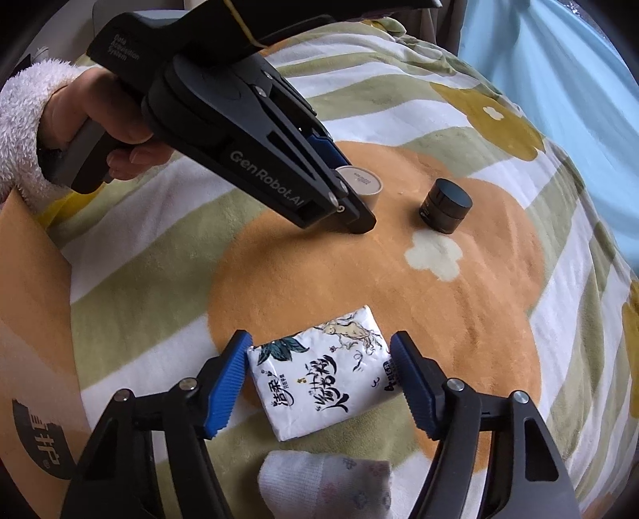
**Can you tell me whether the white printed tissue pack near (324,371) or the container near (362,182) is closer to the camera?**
white printed tissue pack

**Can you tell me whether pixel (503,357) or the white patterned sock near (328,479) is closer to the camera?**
white patterned sock near (328,479)

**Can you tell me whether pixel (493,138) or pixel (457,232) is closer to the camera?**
pixel (457,232)

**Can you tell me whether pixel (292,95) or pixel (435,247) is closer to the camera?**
pixel (292,95)

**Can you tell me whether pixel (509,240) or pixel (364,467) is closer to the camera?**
pixel (364,467)

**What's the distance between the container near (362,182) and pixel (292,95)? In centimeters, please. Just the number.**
7.3

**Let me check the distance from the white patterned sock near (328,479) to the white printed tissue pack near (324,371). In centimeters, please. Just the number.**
4.8

